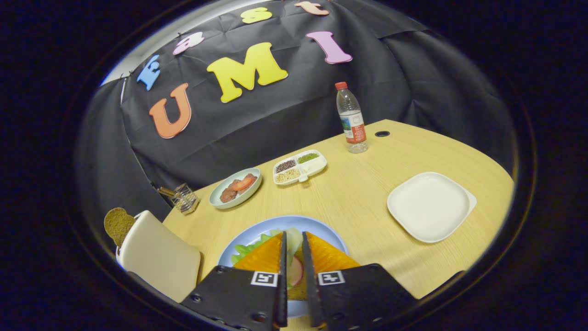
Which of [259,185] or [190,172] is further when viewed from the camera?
[190,172]

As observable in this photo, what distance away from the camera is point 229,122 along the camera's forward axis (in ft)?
2.08

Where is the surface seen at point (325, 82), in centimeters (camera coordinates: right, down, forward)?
(13.7, -49.6, 62.2)

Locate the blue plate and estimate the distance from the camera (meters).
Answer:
[257, 230], 0.236 meters

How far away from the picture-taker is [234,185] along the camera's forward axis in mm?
478

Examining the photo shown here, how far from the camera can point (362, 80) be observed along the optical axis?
62.2cm

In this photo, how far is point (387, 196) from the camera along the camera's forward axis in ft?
0.74

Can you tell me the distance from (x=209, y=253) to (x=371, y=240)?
312mm

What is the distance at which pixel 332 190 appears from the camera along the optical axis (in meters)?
0.31

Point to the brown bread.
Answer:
[117, 225]

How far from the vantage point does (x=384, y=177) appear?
0.28 m

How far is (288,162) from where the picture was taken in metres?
0.50

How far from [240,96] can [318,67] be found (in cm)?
42.7

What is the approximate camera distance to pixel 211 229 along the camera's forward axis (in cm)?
30.1

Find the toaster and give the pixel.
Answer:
(158,257)

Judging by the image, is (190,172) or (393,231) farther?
(190,172)

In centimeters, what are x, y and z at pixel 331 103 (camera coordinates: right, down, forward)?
(16.8, -38.1, 67.6)

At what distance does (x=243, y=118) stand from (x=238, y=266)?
705 mm

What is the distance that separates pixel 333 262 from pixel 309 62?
84.6 centimetres

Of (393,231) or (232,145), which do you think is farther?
(232,145)
